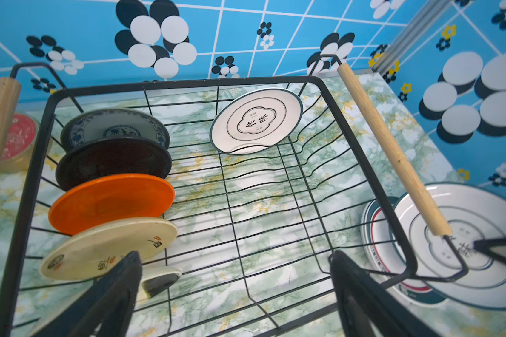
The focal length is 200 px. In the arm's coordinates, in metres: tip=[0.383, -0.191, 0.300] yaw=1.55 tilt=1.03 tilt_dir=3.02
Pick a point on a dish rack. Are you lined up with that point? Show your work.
Dish rack: pixel (256, 213)
Where the gripper would land if it went straight down: (203, 275)
Error right in the image ≈ 0.096 m
Error up in the image ≈ 0.098 m
Image right, in the arm's axes = (cos(yaw), sin(yaw)) = (cos(1.55), sin(1.55)) = (0.021, 1.000)
Image up, in the arm's axes = (-sin(yaw), cos(yaw)) = (-1.000, 0.021)
Move = error right × image right + error up × image up = 0.096 × (0.021, 1.000) + 0.098 × (-1.000, 0.021) = (-0.096, 0.098) m
New position = tip + move = (0.383, -0.191) + (-0.096, 0.098) = (0.287, -0.093) m
Distance to move = √((-0.096)² + 0.098²) = 0.137 m
Lined up (within 0.02 m)? 0.137 ≥ 0.02, so no
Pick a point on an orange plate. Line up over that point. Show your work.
Orange plate: pixel (111, 198)
Where the gripper would land if it went straight down: (203, 275)
Error right in the image ≈ -0.133 m
Error up in the image ≈ 0.081 m
Image right, in the arm's axes = (cos(yaw), sin(yaw)) = (cos(1.55), sin(1.55)) = (0.021, 1.000)
Image up, in the arm's axes = (-sin(yaw), cos(yaw)) = (-1.000, 0.021)
Move = error right × image right + error up × image up = -0.133 × (0.021, 1.000) + 0.081 × (-1.000, 0.021) = (-0.084, -0.131) m
New position = tip + move = (0.383, -0.191) + (-0.084, -0.131) = (0.299, -0.322) m
Distance to move = √((-0.084)² + (-0.131)²) = 0.156 m
Lined up to begin with (within 0.02 m)? 0.156 ≥ 0.02, so no
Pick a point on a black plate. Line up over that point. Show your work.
Black plate: pixel (107, 157)
Where the gripper would land if it went straight down: (203, 275)
Error right in the image ≈ -0.152 m
Error up in the image ≈ 0.134 m
Image right, in the arm's axes = (cos(yaw), sin(yaw)) = (cos(1.55), sin(1.55)) = (0.021, 1.000)
Image up, in the arm's axes = (-sin(yaw), cos(yaw)) = (-1.000, 0.021)
Move = error right × image right + error up × image up = -0.152 × (0.021, 1.000) + 0.134 × (-1.000, 0.021) = (-0.137, -0.149) m
New position = tip + move = (0.383, -0.191) + (-0.137, -0.149) = (0.246, -0.340) m
Distance to move = √((-0.137)² + (-0.149)²) = 0.202 m
Lined up to begin with (within 0.02 m)? 0.202 ≥ 0.02, so no
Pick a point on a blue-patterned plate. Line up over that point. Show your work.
Blue-patterned plate: pixel (115, 122)
Where the gripper would land if it went straight down: (203, 275)
Error right in the image ≈ -0.155 m
Error up in the image ≈ 0.189 m
Image right, in the arm's axes = (cos(yaw), sin(yaw)) = (cos(1.55), sin(1.55)) = (0.021, 1.000)
Image up, in the arm's axes = (-sin(yaw), cos(yaw)) = (-1.000, 0.021)
Move = error right × image right + error up × image up = -0.155 × (0.021, 1.000) + 0.189 × (-1.000, 0.021) = (-0.192, -0.151) m
New position = tip + move = (0.383, -0.191) + (-0.192, -0.151) = (0.191, -0.342) m
Distance to move = √((-0.192)² + (-0.151)²) = 0.244 m
Lined up to begin with (within 0.02 m)? 0.244 ≥ 0.02, so no
